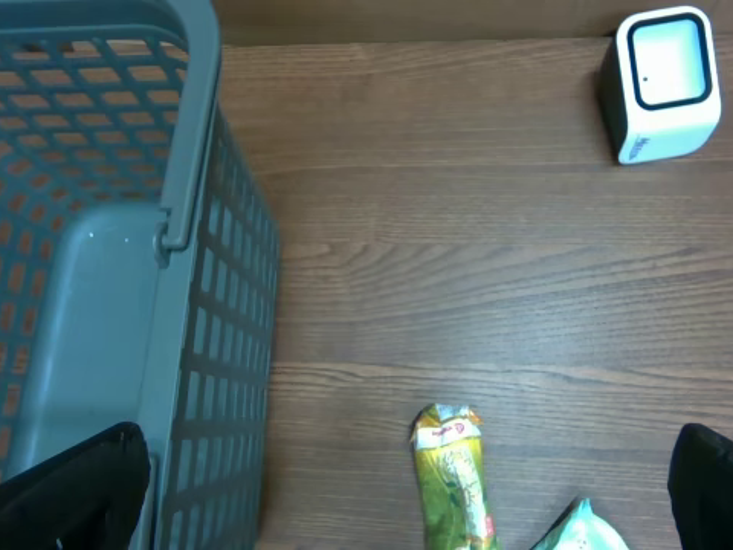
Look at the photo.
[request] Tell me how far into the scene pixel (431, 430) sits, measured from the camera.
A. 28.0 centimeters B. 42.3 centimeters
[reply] B
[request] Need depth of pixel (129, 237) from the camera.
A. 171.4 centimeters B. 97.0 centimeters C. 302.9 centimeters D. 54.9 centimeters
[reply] D
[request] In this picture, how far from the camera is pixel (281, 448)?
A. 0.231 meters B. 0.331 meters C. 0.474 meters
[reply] C
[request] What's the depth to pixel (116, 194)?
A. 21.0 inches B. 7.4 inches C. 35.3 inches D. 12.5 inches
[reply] A
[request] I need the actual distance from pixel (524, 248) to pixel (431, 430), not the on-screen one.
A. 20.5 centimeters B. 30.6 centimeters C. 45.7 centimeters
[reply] A
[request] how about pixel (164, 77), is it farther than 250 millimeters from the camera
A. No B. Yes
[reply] B
